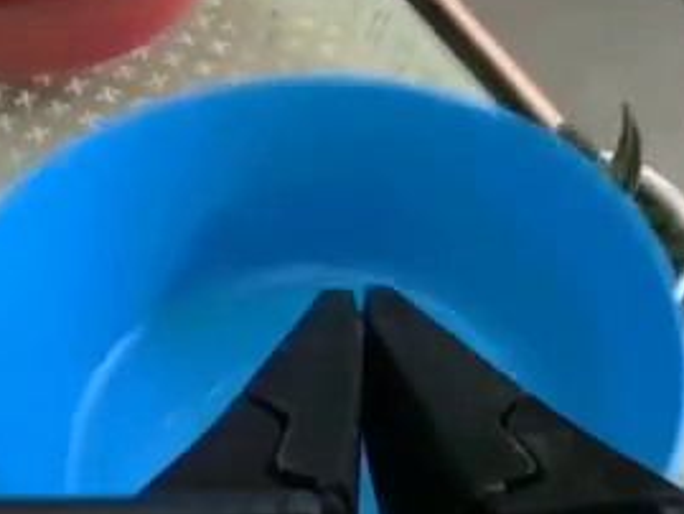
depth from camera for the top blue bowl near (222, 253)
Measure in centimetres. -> Its depth is about 19.0 cm.
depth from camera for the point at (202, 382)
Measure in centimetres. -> Its depth is about 18.1 cm.
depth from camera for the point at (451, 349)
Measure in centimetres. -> Its depth is about 8.6 cm.
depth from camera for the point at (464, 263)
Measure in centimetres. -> Its depth is about 17.4 cm.
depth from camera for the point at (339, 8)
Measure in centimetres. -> Its depth is about 48.4 cm.
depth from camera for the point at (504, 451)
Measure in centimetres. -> Its depth is about 6.6 cm.
